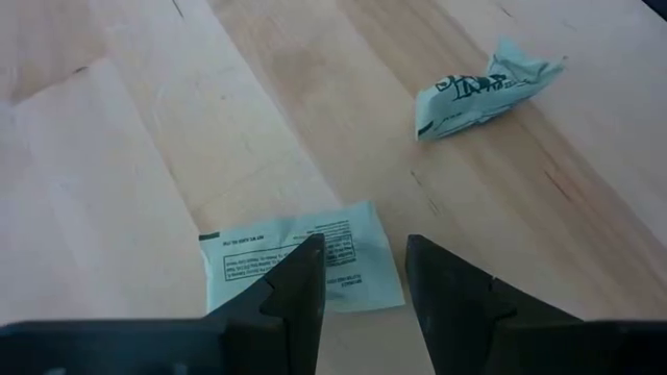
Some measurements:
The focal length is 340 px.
Distance, please: fingertips to the stray packet located at (466,99).
about 5.9 cm
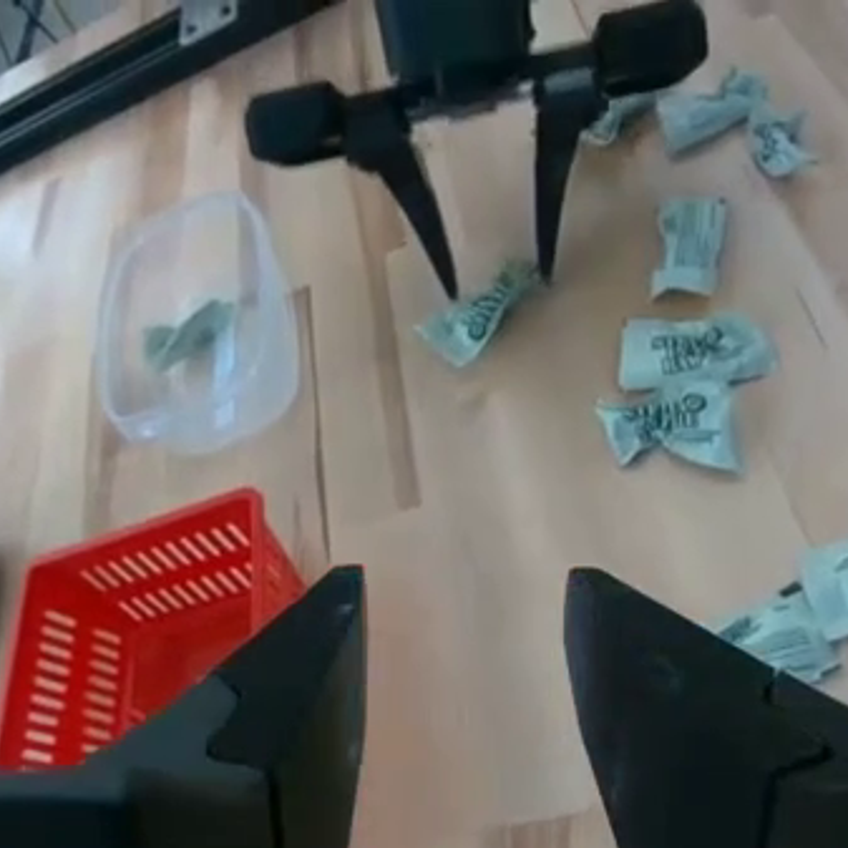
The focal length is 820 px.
Distance, please: fingertips to the red basket located at (149,600).
about 26.4 cm
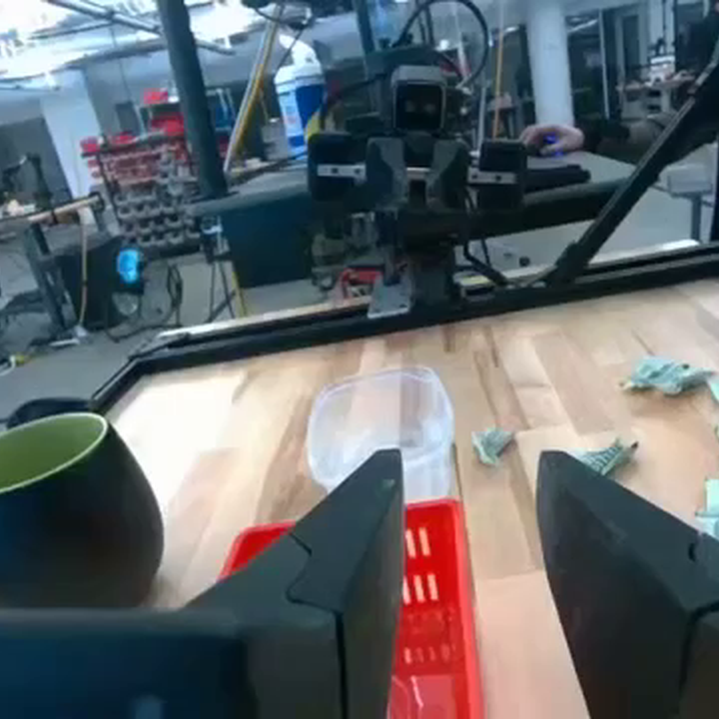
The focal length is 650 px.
Distance, please: fingertips to the red basket located at (428,690).
about 16.5 cm
